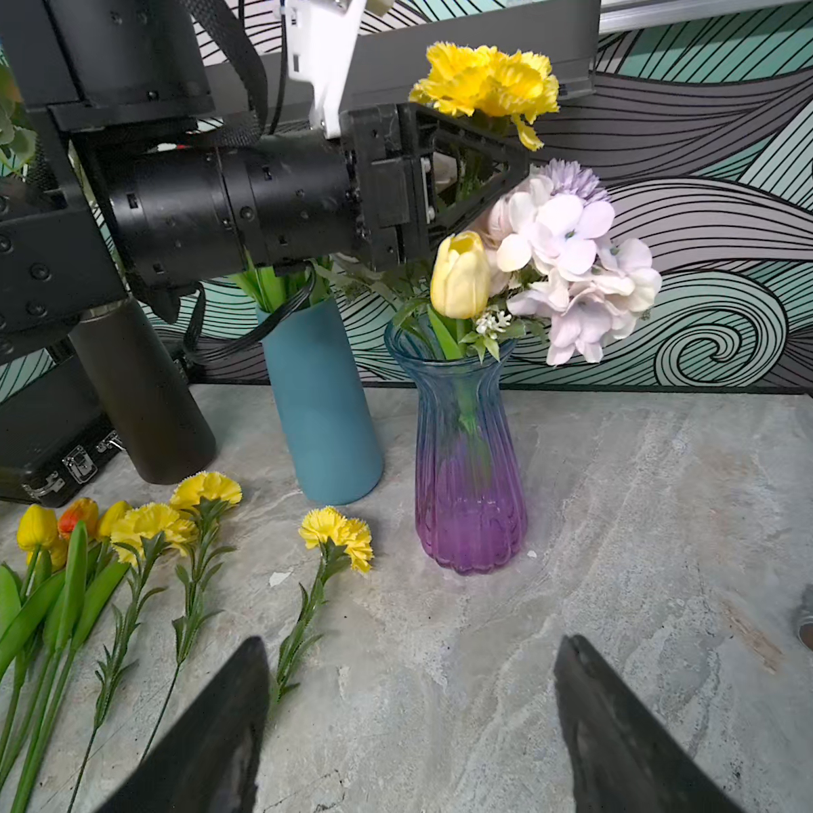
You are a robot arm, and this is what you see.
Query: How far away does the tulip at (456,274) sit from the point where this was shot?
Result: The depth is 24.3 cm.
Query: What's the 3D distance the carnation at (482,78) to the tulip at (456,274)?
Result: About 8.8 cm, straight-line.
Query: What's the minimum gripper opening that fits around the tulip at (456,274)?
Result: About 3.3 cm across.
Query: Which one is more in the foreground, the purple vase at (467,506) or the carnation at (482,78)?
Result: The closer one is the carnation.
